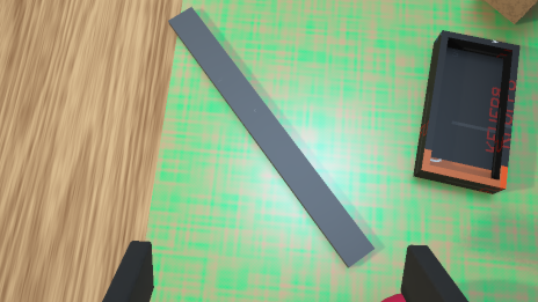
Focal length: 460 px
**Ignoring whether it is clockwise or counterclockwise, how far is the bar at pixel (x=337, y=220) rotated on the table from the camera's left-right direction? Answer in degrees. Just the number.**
55

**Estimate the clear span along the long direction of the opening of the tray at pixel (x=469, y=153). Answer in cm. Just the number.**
6.2

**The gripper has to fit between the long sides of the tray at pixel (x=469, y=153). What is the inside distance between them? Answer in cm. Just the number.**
2.9

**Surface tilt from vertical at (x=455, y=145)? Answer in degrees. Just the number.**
90

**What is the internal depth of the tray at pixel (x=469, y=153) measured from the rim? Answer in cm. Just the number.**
0.8

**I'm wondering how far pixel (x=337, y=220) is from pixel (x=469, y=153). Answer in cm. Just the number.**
6.6

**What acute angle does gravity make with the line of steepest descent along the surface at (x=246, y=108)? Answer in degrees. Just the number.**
90

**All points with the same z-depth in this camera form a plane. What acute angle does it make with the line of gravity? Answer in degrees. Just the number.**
73

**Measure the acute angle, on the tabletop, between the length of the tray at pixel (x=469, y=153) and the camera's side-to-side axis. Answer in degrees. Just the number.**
77

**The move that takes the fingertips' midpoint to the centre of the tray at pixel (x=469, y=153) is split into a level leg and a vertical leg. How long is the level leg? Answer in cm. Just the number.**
11.4

